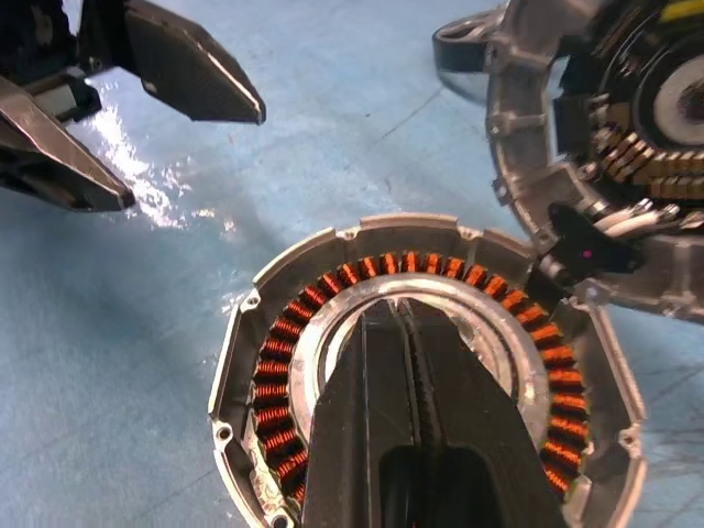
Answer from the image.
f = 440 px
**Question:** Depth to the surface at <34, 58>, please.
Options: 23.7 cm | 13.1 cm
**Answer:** 13.1 cm

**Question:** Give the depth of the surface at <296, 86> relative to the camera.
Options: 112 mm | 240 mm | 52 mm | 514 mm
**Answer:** 240 mm

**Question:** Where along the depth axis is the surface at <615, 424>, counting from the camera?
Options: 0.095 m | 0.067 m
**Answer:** 0.095 m

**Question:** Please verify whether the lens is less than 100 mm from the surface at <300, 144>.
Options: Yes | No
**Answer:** No

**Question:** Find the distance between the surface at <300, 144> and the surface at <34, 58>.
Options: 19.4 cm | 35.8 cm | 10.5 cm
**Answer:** 10.5 cm

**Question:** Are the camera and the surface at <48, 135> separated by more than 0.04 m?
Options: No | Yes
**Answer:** Yes

